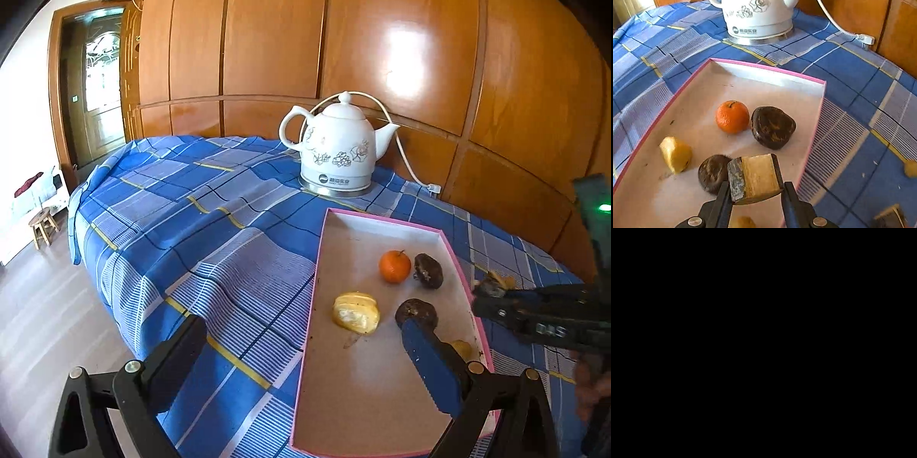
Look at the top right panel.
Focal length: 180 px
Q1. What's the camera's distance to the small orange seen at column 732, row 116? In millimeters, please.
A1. 202 mm

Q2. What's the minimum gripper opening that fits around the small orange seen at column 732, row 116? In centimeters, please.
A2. 4.0 cm

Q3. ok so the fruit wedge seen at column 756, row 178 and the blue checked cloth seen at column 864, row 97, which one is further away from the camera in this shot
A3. the blue checked cloth

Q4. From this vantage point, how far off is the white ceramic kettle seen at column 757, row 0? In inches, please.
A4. 10.4 in

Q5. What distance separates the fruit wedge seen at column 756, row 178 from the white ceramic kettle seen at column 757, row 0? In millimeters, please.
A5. 317 mm

